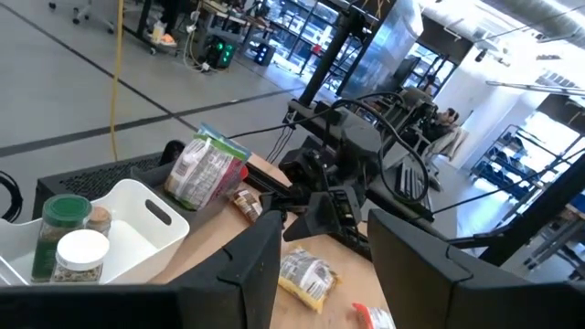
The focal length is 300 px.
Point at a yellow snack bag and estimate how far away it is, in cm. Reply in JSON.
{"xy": [307, 279], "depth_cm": 53.0}
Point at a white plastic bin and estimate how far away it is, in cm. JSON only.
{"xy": [147, 234], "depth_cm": 47.6}
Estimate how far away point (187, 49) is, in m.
4.23
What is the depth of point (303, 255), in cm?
58.7
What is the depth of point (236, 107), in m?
3.82
